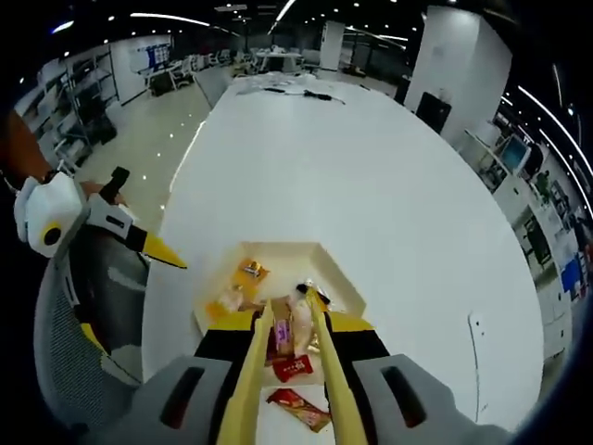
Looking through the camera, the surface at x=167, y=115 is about 2807 millimetres away.
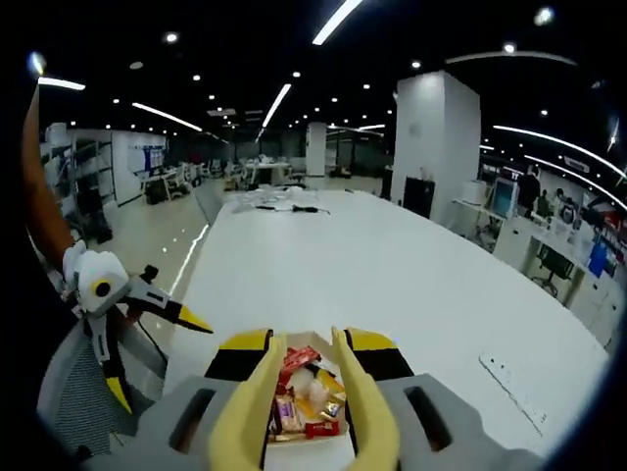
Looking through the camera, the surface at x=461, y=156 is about 2126 millimetres away.
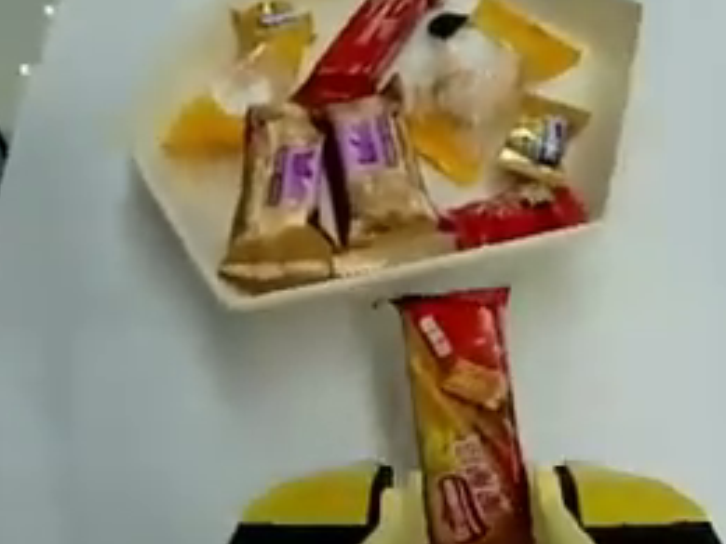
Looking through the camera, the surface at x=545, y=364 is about 178 millimetres away.
